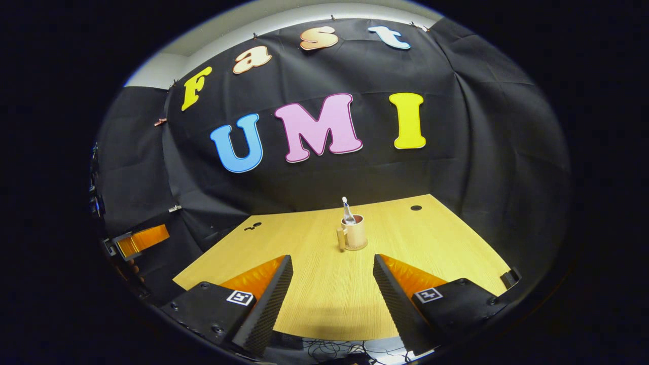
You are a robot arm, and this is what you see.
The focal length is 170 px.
distance camera the spot at pixel (316,251)
Options: 51.7cm | 159.8cm | 90.9cm
51.7cm
Which lies at the greater depth: the wooden desktop at pixel (431,244) or the spot at pixel (289,202)?
Options: the spot at pixel (289,202) | the wooden desktop at pixel (431,244)
the spot at pixel (289,202)
Range to the tan cup at pixel (354,235)?
Options: 25.3cm | 12.7cm | 50.1cm | 6.4cm
50.1cm
Along the optical axis, what's the offset from the spot at pixel (245,73) to the spot at pixel (219,121)?
Options: 19.1cm | 10.8cm
10.8cm
Which is farther away in this picture, the spot at pixel (332,207) or the spot at pixel (327,270)?
Options: the spot at pixel (327,270) | the spot at pixel (332,207)
the spot at pixel (332,207)
distance from camera to the spot at pixel (351,290)?
Options: 109.7cm | 32.4cm | 48.6cm | 73.1cm
32.4cm
Measure the tan cup at pixel (354,235) to the wooden desktop at pixel (431,244), straight line.
Options: 40.5cm | 25.7cm
25.7cm
